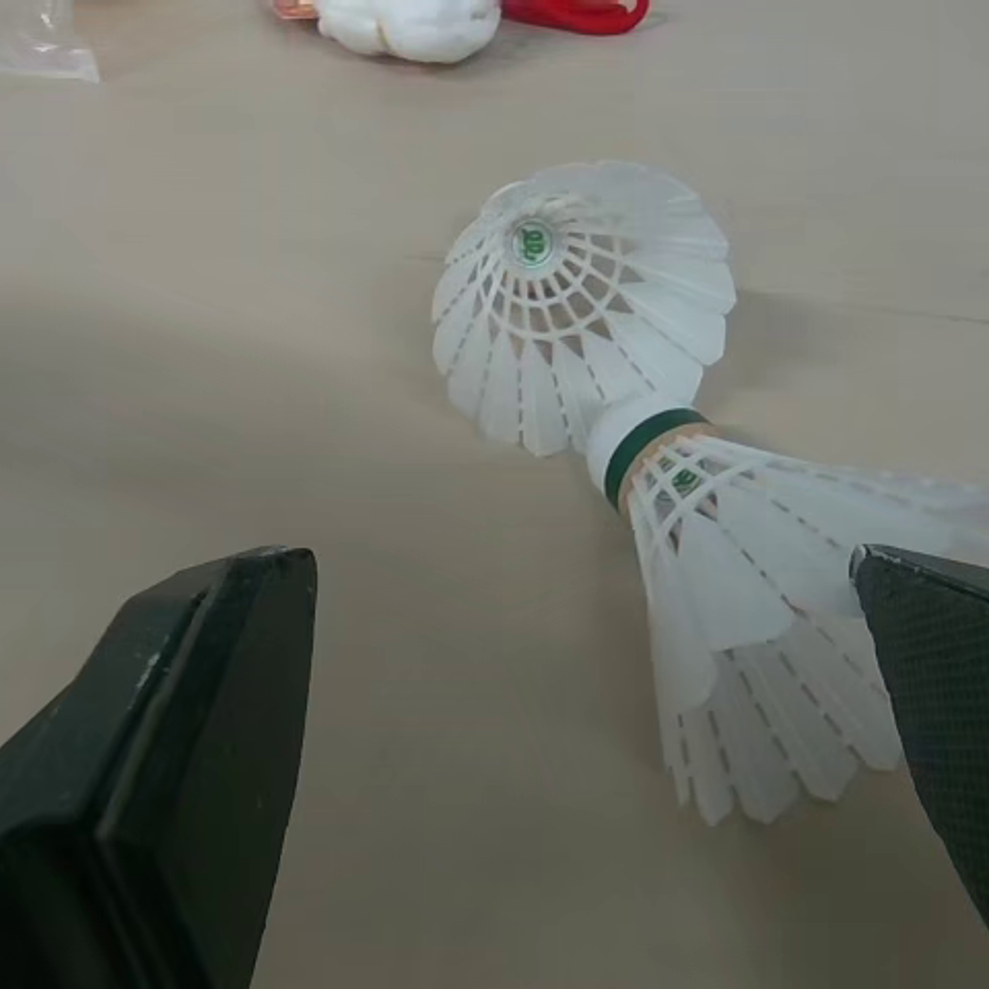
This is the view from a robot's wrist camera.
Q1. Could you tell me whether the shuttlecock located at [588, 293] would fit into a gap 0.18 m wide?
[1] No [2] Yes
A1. 2

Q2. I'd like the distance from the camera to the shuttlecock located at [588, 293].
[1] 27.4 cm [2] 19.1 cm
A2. 2

